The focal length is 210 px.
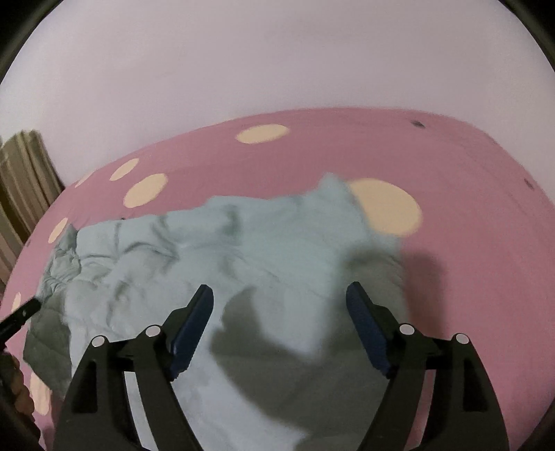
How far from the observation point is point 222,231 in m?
0.205

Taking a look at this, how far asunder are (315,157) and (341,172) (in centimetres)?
5.9

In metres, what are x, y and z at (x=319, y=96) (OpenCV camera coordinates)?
(0.115, -0.378, 0.494)

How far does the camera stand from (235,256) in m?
0.187

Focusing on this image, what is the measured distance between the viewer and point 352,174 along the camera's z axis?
27.4cm

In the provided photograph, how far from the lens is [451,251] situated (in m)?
0.168

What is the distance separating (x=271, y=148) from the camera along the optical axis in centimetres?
35.9

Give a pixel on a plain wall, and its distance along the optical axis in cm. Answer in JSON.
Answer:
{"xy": [278, 62], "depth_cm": 42.8}

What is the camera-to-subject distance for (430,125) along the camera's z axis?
39.3cm

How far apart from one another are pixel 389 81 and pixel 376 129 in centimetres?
26.0

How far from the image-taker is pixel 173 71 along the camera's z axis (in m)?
0.416

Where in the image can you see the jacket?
[208, 260]

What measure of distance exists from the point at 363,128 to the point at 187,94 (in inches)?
19.05

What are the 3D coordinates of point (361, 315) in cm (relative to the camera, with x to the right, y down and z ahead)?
(4.0, 4.1, 9.2)

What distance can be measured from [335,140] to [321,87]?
0.864 ft

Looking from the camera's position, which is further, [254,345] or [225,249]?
[225,249]

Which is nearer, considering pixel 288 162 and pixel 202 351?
pixel 202 351

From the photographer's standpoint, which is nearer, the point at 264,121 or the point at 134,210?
the point at 134,210

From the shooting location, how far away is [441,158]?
28.7 cm
